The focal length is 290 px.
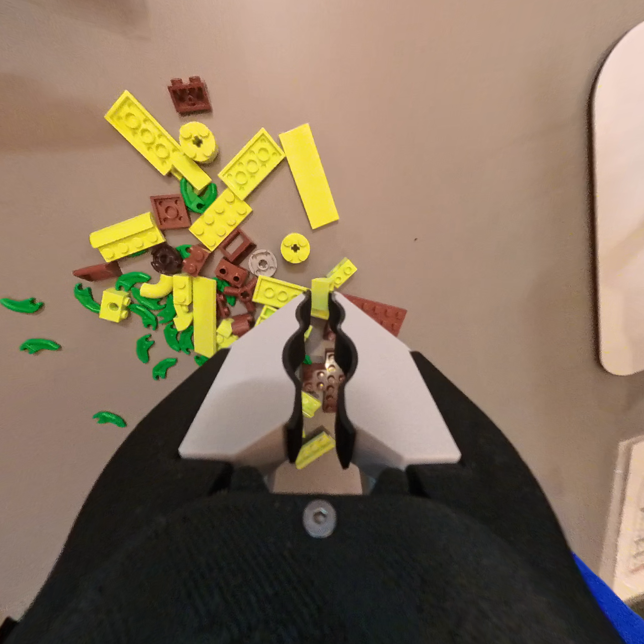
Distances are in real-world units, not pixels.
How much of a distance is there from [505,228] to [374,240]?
3.28 inches

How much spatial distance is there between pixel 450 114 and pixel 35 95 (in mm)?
198

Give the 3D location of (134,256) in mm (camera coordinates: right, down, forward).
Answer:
(-102, -36, 155)

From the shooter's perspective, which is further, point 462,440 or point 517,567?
point 462,440

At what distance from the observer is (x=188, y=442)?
6.6 centimetres

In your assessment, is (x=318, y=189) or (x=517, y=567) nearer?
(x=517, y=567)

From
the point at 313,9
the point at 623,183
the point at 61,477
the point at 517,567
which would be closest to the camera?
the point at 517,567

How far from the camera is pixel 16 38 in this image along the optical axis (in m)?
0.120

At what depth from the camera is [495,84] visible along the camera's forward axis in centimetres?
14.9

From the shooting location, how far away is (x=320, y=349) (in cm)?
19.1

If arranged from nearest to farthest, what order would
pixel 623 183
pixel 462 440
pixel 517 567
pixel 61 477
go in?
1. pixel 517 567
2. pixel 462 440
3. pixel 623 183
4. pixel 61 477

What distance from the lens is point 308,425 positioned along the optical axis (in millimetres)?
211

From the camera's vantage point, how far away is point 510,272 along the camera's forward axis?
189 millimetres

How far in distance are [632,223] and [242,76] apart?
9.70 inches

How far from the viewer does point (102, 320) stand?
165mm

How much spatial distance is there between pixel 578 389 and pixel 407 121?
24.3 cm

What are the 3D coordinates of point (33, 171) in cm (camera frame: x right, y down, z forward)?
(-13.8, -7.2, 13.7)

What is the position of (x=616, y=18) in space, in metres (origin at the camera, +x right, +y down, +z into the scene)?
(0.150, -0.155, 0.145)

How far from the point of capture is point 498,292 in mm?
193

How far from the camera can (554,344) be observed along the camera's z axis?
0.214 metres

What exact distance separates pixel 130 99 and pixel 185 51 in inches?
1.30

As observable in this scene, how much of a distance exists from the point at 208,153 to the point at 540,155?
0.183m
